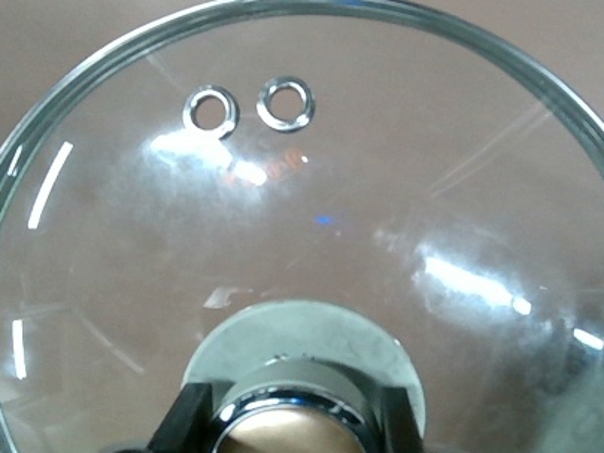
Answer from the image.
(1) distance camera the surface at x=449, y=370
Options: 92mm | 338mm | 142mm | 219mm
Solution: 219mm
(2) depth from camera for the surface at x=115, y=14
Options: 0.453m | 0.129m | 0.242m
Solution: 0.453m
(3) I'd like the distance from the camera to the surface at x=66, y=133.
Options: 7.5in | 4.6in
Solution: 7.5in
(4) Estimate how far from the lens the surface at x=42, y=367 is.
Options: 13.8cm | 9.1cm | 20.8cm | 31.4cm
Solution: 20.8cm
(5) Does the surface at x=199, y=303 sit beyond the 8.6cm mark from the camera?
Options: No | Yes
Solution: Yes
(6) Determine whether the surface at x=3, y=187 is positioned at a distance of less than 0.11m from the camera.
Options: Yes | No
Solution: No
